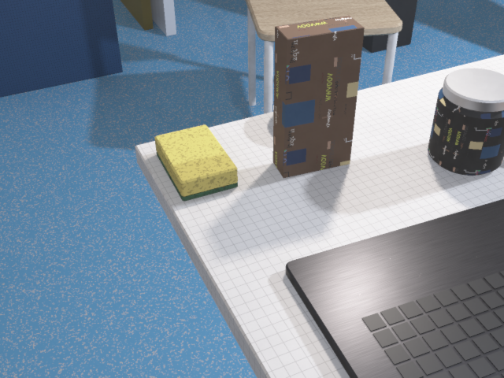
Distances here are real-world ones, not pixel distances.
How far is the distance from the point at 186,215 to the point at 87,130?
1676 mm

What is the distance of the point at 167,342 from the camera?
1.512 m

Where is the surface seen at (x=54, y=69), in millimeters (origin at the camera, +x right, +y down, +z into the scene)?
(-783, -474, 2499)

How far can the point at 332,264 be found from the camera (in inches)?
24.39

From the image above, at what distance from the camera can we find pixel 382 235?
2.142ft

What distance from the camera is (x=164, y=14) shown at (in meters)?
2.848

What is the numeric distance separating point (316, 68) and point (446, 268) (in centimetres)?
24.8

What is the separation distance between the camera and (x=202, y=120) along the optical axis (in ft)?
7.613

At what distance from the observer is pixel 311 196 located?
0.725 meters

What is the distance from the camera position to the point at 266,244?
2.167 ft

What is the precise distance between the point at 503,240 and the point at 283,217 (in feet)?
0.755

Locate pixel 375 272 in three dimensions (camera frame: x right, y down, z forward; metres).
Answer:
(0.120, 0.081, 0.610)

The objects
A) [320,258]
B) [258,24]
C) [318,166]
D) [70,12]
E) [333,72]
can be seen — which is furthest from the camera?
[70,12]

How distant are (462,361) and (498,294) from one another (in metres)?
0.092

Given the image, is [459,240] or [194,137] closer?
[459,240]

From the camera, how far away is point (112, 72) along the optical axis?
8.560 feet

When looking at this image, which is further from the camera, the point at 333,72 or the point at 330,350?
the point at 333,72
